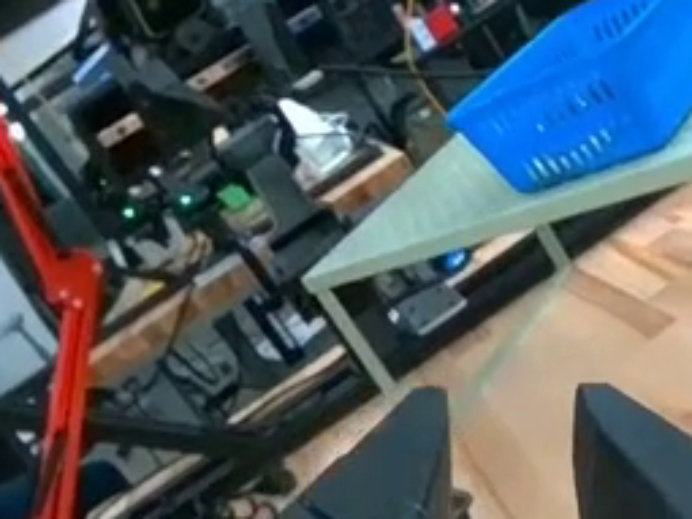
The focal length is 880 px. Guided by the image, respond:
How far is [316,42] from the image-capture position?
62.0 cm

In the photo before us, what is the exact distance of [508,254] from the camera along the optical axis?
81.5 cm

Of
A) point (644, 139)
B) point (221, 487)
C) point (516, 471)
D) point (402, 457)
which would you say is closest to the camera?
point (402, 457)

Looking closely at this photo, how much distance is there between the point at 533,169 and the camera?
0.44m

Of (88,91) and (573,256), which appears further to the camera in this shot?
(573,256)

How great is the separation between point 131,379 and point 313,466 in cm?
114.2

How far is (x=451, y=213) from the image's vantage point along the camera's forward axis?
0.53m

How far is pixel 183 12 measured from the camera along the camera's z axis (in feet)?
1.98

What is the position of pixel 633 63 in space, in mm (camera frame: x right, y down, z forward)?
(127, -86, 382)

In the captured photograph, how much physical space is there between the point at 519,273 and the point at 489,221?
0.32 metres

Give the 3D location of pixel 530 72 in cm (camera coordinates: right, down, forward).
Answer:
(10.6, -10.7, 50.1)

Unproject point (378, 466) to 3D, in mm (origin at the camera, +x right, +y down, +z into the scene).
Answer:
(3, 19, 81)

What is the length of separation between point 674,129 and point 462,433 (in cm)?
29.2

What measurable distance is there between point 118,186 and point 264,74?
0.408 ft

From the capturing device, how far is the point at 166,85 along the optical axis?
0.57 metres

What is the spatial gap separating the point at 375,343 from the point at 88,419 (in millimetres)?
242

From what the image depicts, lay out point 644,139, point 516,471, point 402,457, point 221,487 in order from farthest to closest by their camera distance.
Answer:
point 221,487 > point 516,471 > point 644,139 > point 402,457

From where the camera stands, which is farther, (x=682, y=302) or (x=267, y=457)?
(x=267, y=457)

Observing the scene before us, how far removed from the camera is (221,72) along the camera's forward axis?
600 mm

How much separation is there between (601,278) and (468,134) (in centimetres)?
30.2

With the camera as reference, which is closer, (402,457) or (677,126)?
(402,457)

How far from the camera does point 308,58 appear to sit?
2.030ft

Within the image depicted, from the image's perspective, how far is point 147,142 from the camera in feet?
1.92
